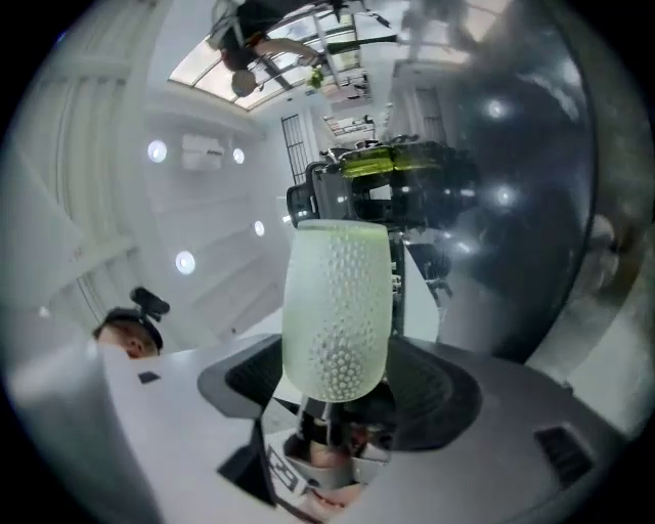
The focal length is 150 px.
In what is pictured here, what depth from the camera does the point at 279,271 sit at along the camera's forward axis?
4.82m

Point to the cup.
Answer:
(337, 308)
